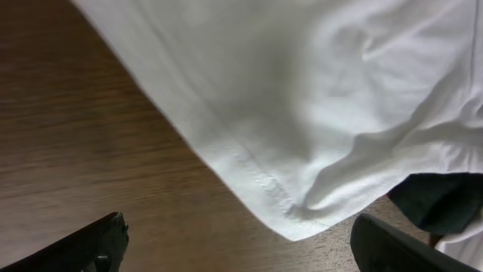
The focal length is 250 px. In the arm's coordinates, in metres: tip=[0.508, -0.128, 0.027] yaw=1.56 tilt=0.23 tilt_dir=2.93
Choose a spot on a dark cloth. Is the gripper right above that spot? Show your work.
Dark cloth: at (438, 199)
Going straight down, the gripper lands at: (236, 190)
Gap right in the picture ~ 0.108 m
Gap up in the picture ~ -0.005 m
Picture right, in the arm's axes = (cos(yaw), sin(yaw)) = (cos(1.56), sin(1.56)) = (0.011, 1.000)
Picture up, in the arm's axes = (-sin(yaw), cos(yaw)) = (-1.000, 0.011)
Move = gap right * picture right + gap up * picture up = 0.108 * (0.011, 1.000) + (-0.005) * (-1.000, 0.011) = (0.006, 0.108) m
New position = tip + move = (0.508, -0.128) + (0.006, 0.108) = (0.514, -0.020) m
Distance to move = sqrt(0.006**2 + 0.108**2) = 0.108 m
Lined up (within 0.02 m)? 0.108 >= 0.02, so no
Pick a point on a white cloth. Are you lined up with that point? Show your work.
White cloth: at (315, 93)
Going straight down, the gripper lands at: (236, 190)
Gap right in the picture ~ 0.037 m
Gap up in the picture ~ 0.050 m
Picture right, in the arm's axes = (cos(yaw), sin(yaw)) = (cos(1.56), sin(1.56)) = (0.011, 1.000)
Picture up, in the arm's axes = (-sin(yaw), cos(yaw)) = (-1.000, 0.011)
Move = gap right * picture right + gap up * picture up = 0.037 * (0.011, 1.000) + 0.050 * (-1.000, 0.011) = (-0.050, 0.038) m
New position = tip + move = (0.508, -0.128) + (-0.050, 0.038) = (0.458, -0.090) m
Distance to move = sqrt((-0.050)**2 + 0.038**2) = 0.063 m
Lined up (within 0.02 m)? 0.063 >= 0.02, so no
